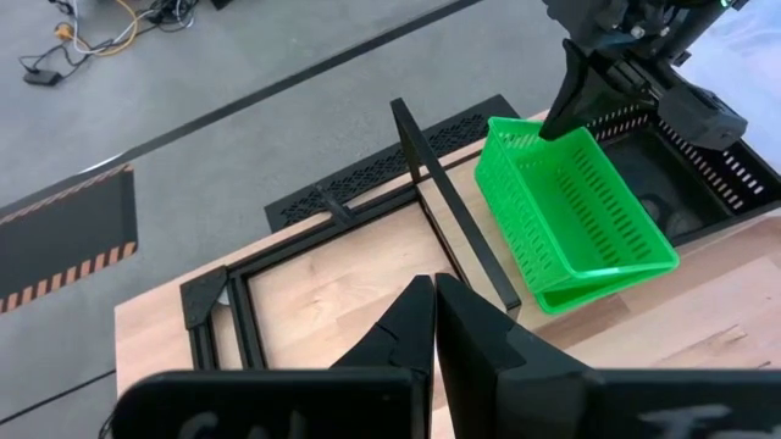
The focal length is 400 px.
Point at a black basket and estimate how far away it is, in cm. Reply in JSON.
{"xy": [703, 189], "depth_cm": 39.6}
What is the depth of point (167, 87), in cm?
208.7
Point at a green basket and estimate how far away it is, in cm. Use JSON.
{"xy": [587, 242], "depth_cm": 36.4}
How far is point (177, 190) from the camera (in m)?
1.744
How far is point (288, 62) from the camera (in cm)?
198.1
